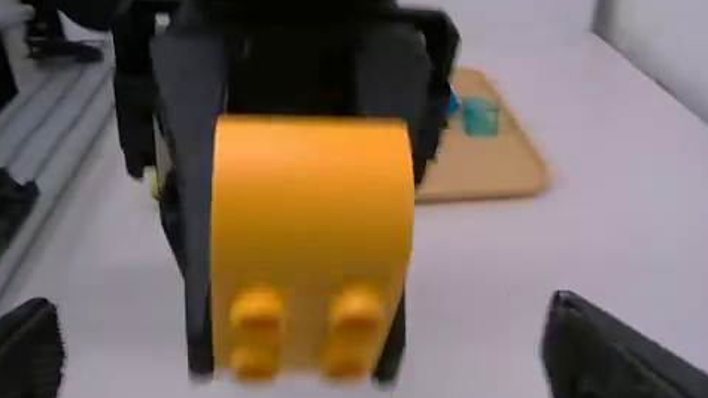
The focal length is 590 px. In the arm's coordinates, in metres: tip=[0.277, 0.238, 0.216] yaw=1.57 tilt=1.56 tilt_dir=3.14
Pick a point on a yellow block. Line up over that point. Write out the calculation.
Yellow block: at (313, 194)
Where the gripper would land: (301, 327)
Offset right in the picture ≈ 0.003 m
Offset up in the picture ≈ 0.009 m
Picture right, in the arm's axes = (cos(yaw), sin(yaw)) = (cos(1.57), sin(1.57)) = (0.001, 1.000)
Picture up, in the arm's axes = (-sin(yaw), cos(yaw)) = (-1.000, 0.001)
Move = offset right × picture right + offset up × picture up = 0.003 × (0.001, 1.000) + 0.009 × (-1.000, 0.001) = (-0.009, 0.003) m
Goal = tip + move = (0.277, 0.238) + (-0.009, 0.003) = (0.268, 0.241) m
Length of the move = √((-0.009)² + 0.003²) = 0.009 m
Lined up before moving (within 0.02 m)? 0.009 < 0.02, so yes
